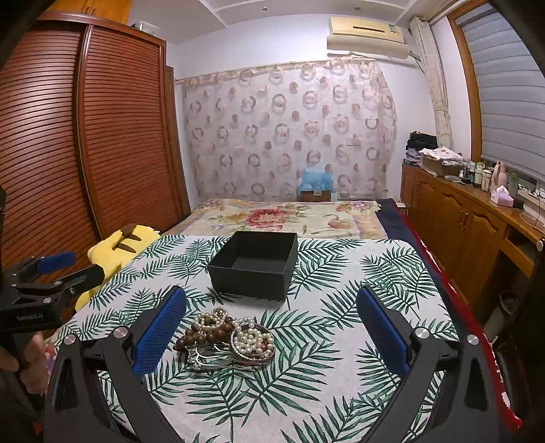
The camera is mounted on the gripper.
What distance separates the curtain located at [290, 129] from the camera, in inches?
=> 78.6in.
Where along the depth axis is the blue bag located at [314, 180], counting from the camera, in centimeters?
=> 211.5cm.
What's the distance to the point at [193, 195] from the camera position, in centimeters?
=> 244.7cm.
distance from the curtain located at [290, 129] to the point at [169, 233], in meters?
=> 1.574m.
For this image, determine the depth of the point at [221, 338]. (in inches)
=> 9.4in.
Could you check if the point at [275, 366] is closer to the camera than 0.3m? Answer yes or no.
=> Yes.
